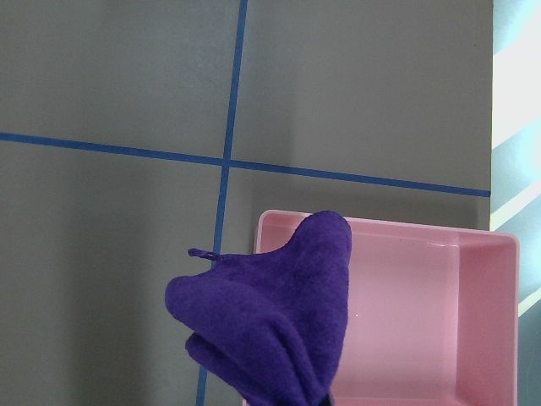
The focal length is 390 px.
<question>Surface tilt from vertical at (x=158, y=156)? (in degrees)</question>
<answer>90 degrees</answer>
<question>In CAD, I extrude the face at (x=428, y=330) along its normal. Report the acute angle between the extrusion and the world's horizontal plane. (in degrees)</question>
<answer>89 degrees</answer>
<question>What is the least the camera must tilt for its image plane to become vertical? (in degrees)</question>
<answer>79 degrees</answer>
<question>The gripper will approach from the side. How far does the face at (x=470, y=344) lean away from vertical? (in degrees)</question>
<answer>5 degrees</answer>
